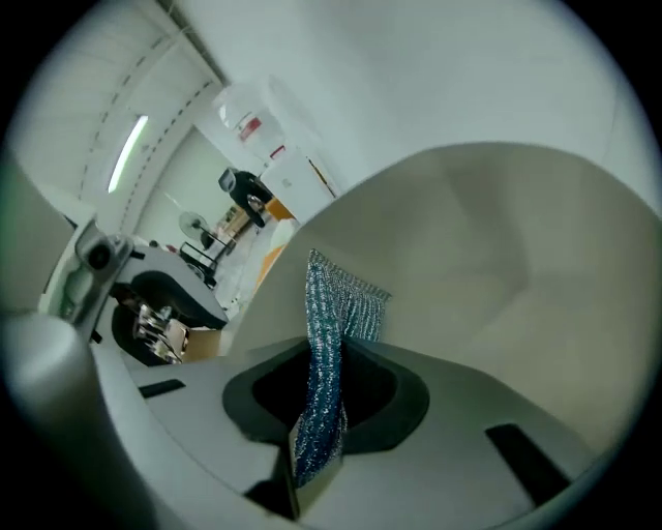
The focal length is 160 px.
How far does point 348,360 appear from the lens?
89 mm

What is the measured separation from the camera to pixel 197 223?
300.7cm

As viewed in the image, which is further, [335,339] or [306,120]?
[306,120]

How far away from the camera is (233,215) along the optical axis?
10.737 feet

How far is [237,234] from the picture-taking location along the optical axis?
3476mm

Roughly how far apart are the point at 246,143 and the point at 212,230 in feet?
12.059

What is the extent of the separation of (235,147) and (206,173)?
2.952 ft

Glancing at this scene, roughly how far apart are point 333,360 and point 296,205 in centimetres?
106.3

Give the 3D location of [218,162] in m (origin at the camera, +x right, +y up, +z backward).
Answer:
(-2.401, 2.149, -2.582)

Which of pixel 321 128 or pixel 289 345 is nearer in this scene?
pixel 289 345

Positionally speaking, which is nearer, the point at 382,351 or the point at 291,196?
the point at 382,351

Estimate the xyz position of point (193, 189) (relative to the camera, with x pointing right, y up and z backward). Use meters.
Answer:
(-3.167, 1.674, -2.735)

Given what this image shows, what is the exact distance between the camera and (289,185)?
910 millimetres

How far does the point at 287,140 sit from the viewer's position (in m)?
0.776

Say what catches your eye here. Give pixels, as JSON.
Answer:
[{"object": "glittery blue scrubber", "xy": [334, 301]}]

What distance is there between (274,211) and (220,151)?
2569mm

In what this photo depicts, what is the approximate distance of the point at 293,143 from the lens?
795 millimetres

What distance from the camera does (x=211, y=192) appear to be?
115.62 inches
